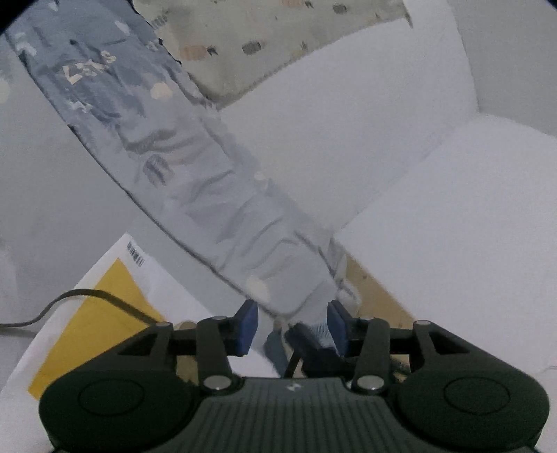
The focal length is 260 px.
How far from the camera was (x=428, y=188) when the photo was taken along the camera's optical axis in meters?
1.601

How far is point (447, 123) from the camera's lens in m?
1.737

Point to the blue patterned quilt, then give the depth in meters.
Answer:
(195, 181), 0.711 meters

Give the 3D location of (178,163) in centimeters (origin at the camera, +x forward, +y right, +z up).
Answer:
(67.3, -33.1, 23.0)

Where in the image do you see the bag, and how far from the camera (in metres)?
(104, 313), 0.189 metres

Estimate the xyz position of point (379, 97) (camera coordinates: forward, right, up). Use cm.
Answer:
(141.6, 55.5, 94.2)

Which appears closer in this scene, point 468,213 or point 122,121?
point 122,121

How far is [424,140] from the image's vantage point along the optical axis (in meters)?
1.722

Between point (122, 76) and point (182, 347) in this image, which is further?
point (122, 76)

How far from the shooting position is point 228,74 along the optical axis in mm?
1033

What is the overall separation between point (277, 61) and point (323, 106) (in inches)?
14.79

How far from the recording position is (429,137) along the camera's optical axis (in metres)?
1.729

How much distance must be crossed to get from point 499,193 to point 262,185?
145.8 centimetres

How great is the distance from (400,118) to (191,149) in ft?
4.811

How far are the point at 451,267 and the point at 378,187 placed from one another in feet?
2.634

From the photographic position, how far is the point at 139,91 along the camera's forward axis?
22.03 inches

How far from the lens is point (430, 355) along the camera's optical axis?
2.67 inches

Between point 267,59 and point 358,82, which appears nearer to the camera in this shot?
point 267,59

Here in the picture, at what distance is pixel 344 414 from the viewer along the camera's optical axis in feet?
0.156
